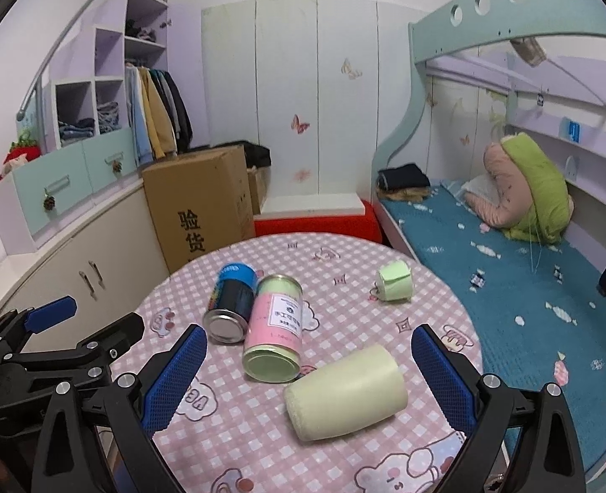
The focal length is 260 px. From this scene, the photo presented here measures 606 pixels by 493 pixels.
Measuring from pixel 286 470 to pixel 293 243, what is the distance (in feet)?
1.482

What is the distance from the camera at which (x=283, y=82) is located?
1427 millimetres

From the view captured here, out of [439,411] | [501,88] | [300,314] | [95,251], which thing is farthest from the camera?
[501,88]

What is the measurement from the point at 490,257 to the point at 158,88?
1954mm

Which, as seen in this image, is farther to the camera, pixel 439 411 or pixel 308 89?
pixel 308 89

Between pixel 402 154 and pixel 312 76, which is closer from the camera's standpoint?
pixel 312 76

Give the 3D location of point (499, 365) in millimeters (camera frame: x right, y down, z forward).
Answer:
(534, 322, 495)

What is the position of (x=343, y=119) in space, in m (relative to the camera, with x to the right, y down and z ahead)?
(0.262, -0.843, 1.554)

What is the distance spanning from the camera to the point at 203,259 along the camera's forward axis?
1.755ft

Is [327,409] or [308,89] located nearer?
[327,409]

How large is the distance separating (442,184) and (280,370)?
6.270 feet

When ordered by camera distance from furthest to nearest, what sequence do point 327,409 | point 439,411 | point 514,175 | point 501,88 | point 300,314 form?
1. point 501,88
2. point 514,175
3. point 300,314
4. point 439,411
5. point 327,409

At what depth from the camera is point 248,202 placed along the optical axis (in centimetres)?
136.2

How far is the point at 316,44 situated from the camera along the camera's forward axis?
128.8cm

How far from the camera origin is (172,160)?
43.94 inches

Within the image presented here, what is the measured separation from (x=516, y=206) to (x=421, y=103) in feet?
3.046

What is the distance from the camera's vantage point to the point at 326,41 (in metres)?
1.274

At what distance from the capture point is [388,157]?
64.91 inches

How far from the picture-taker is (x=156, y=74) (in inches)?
42.75

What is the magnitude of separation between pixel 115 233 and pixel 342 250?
3.057ft

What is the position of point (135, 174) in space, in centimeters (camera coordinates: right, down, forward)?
(-88.3, -38.2, 111.2)

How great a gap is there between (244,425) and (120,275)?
97.2cm

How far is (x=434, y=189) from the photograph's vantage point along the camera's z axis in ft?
5.538
